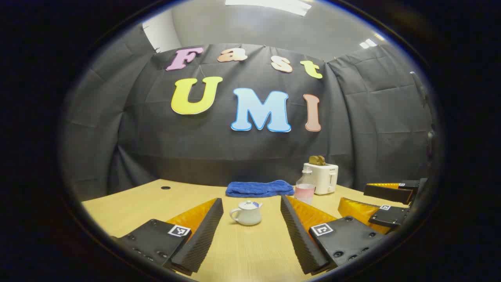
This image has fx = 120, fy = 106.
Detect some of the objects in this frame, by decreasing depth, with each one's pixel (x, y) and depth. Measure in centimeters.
- brown letter I: [312, 124], 81.1 cm
- blue letter M: [248, 101], 76.2 cm
- yellow letter U: [180, 104], 68.4 cm
- blue towel: [236, 189], 57.1 cm
- white toaster: [324, 178], 50.6 cm
- clear plastic bottle: [305, 188], 32.2 cm
- white teapot: [249, 214], 30.4 cm

